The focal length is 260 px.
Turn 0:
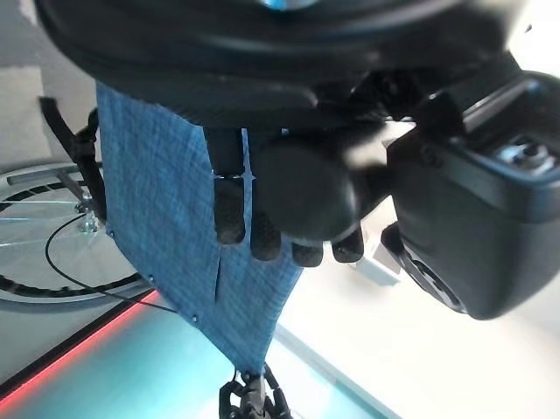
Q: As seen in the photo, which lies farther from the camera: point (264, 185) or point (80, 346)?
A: Point (80, 346).
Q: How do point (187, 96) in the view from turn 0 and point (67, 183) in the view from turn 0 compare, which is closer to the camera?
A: Point (187, 96) in the view from turn 0.
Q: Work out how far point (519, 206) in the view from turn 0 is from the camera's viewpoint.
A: 2 inches.
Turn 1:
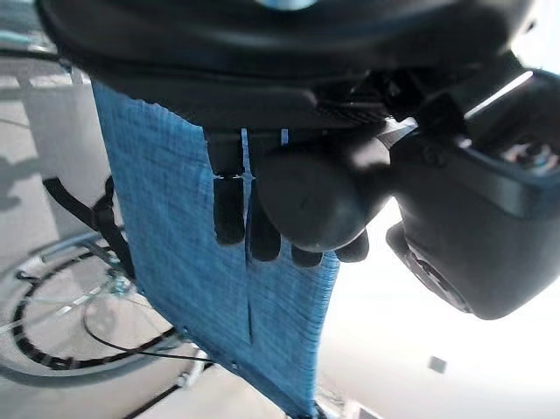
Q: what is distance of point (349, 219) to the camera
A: 4 inches.
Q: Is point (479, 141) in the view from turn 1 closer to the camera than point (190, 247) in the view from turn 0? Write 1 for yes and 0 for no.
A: 1
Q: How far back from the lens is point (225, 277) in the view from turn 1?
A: 15 inches.
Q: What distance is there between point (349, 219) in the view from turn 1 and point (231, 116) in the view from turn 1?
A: 2 inches.
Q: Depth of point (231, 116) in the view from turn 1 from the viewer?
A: 3 inches.
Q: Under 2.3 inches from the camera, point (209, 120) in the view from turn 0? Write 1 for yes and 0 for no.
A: 0
